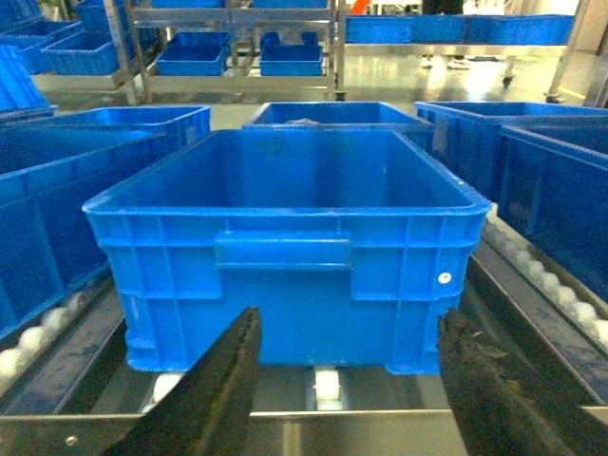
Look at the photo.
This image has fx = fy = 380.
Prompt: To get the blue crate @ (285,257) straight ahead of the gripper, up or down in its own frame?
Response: You'd move down.

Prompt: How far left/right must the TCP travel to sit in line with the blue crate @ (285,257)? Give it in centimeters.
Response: Maybe 3.0 cm left.

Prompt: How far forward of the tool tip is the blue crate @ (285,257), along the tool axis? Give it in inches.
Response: Still 6.2 in.

